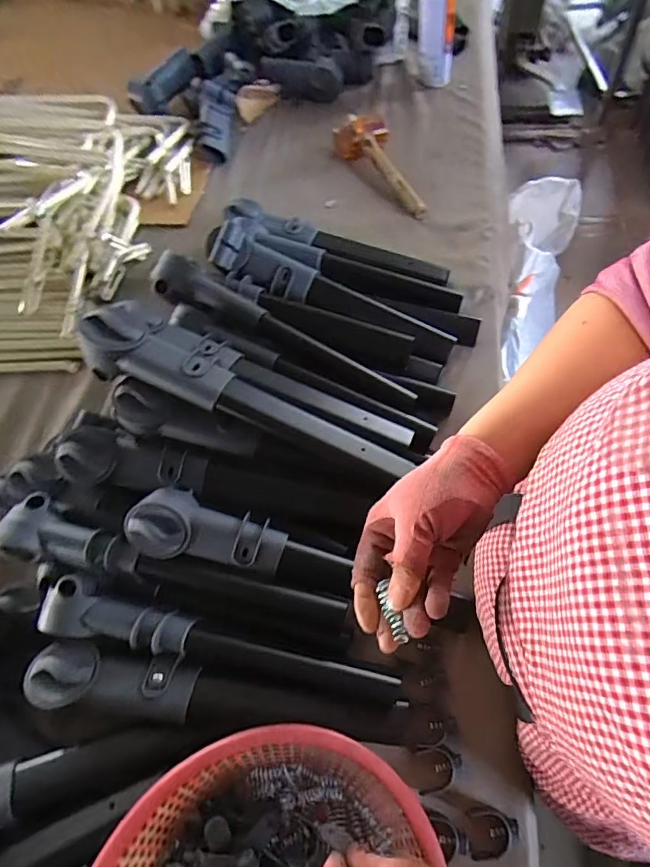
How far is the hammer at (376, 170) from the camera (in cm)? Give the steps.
Opposite edges: (333, 130), (426, 207)
Physical span across the line of sight ≈ 22.4 cm
Span in the image = √((426 − 333)² + (207 − 130)²) = 121 px
Focal length ≈ 460 px
Depth = focal length × physical span / span in the image = 460 × 22.4 / 121 = 85.2 cm
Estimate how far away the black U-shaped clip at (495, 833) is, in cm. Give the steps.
Opposite edges: (487, 806), (487, 861)
Physical span across the line of sight ≈ 5.6 cm
Span in the image = 861 − 806 = 55 px
Depth = focal length × physical span / span in the image = 460 × 5.6 / 55 = 46.8 cm
